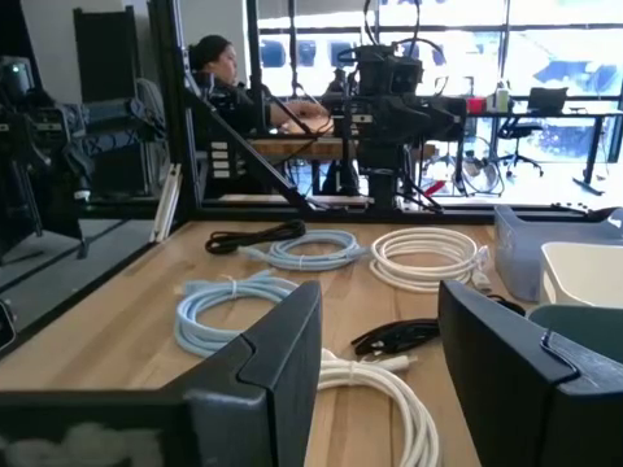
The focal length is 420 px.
(1) Figure out whether point [292, 55] or point [96, 145] is nearer the camera.
Solution: point [96, 145]
(2) Let me check the distance from point [292, 55] to point [48, 443]. In metres, please. Leave out the unit.
Solution: 3.732
(3) I want to know how far point [48, 443] is from the camera. In metres, please. Leave out the unit.
Solution: 0.038
(4) How far is point [504, 125] from point [615, 323] (metres)? Leave out the unit.
Solution: 3.859
(5) I'd like the distance from the camera to point [615, 323]. In metres, please. Leave out the unit.
Solution: 0.291
(6) How far away from the viewer does point [126, 221] sit (metres)? Leave out the unit.
Solution: 0.853
(7) camera to point [97, 131] distance pls
In metres, please. Leave out the unit.
Solution: 0.827
